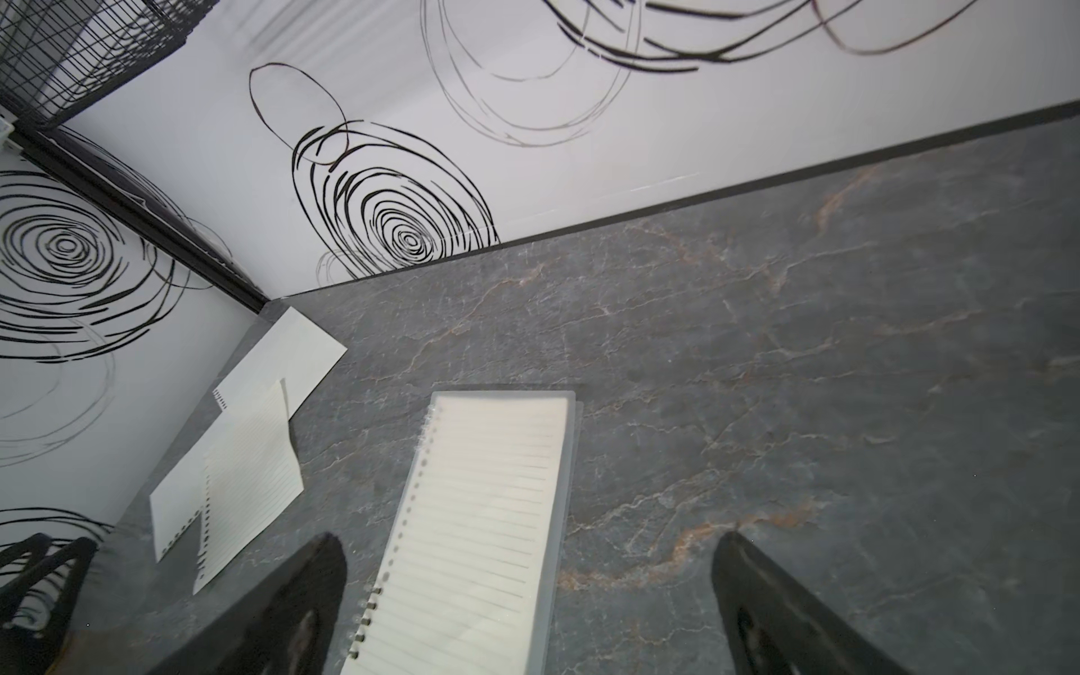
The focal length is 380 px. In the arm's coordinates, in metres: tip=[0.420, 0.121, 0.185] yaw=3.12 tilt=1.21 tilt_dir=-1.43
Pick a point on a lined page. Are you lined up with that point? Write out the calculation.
Lined page: at (451, 615)
Going straight down, the gripper lands at: (653, 628)
Gap right in the image ≈ -0.139 m
Gap up in the image ≈ 0.011 m
Image right, in the arm's axes = (cos(yaw), sin(yaw)) = (cos(3.12), sin(3.12)) = (-1.000, 0.022)
Image up, in the arm's axes = (-sin(yaw), cos(yaw)) = (-0.022, -1.000)
Move = gap right × image right + gap up × image up = -0.139 × (-1.000, 0.022) + 0.011 × (-0.022, -1.000) = (0.139, -0.014) m
Goal = tip + move = (0.420, 0.121) + (0.139, -0.014) = (0.559, 0.107) m
Distance to move = √(0.139² + (-0.014)²) = 0.140 m
Lined up (within 0.02 m)? 0.140 ≥ 0.02, so no
